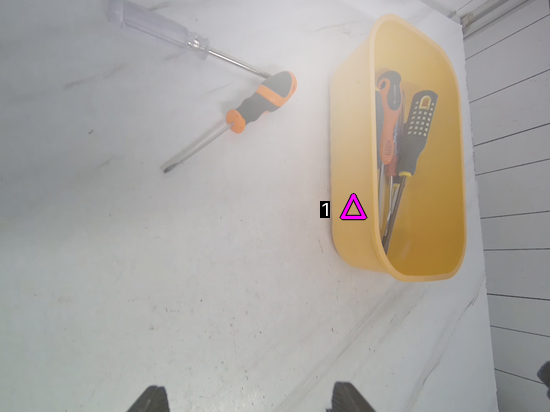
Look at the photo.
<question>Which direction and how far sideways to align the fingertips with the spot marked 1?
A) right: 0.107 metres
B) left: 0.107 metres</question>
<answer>A</answer>
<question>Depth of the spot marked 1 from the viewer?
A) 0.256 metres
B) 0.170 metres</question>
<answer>A</answer>
